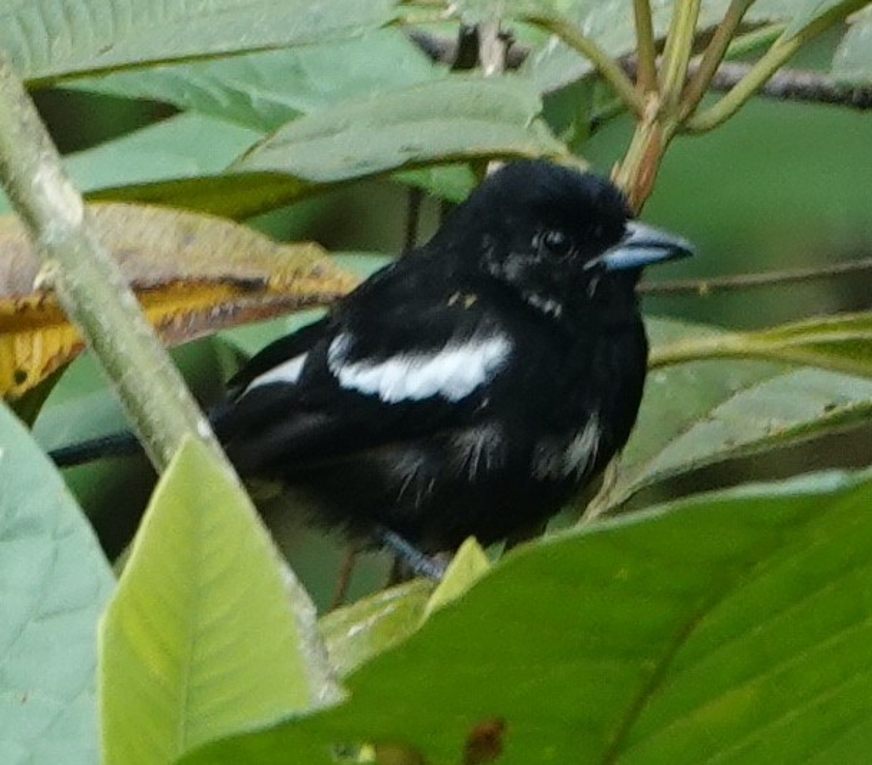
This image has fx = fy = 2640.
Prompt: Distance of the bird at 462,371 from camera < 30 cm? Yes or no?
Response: No.

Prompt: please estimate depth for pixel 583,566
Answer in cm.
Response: About 25.6 cm.

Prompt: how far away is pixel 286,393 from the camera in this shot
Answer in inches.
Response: About 20.3 in.

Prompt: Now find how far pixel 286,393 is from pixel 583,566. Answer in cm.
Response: About 26.3 cm.

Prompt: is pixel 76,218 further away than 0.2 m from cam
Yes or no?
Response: Yes.

